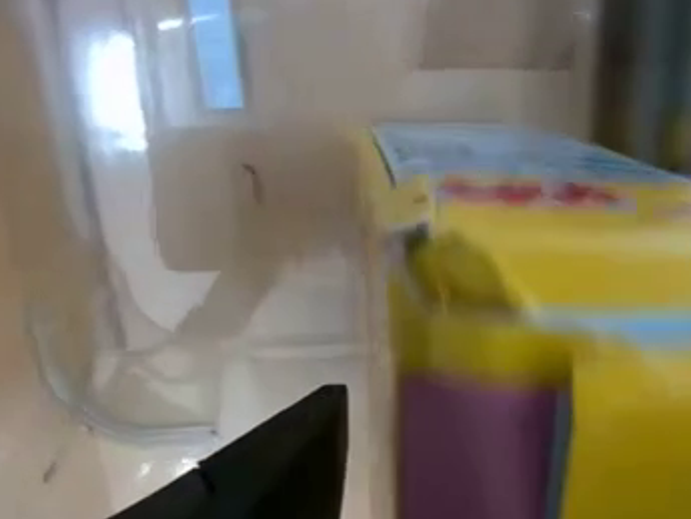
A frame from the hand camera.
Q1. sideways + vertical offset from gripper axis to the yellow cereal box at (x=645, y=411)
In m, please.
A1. Right 0.005m; up 0.032m

